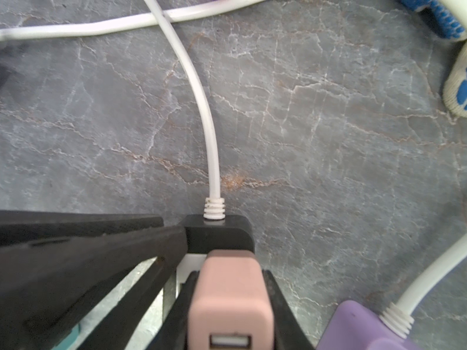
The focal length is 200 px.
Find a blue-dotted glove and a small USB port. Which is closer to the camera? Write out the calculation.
Blue-dotted glove: at (462, 104), depth ≈ 12.6 cm
Small USB port: at (221, 341), depth ≈ 6.0 cm
Comparison: 6.0 < 12.6
Closer to the camera: small USB port
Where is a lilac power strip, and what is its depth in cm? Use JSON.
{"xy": [356, 332], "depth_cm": 10.8}
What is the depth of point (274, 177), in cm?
13.6
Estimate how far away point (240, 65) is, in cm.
14.1
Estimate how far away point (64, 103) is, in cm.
14.7
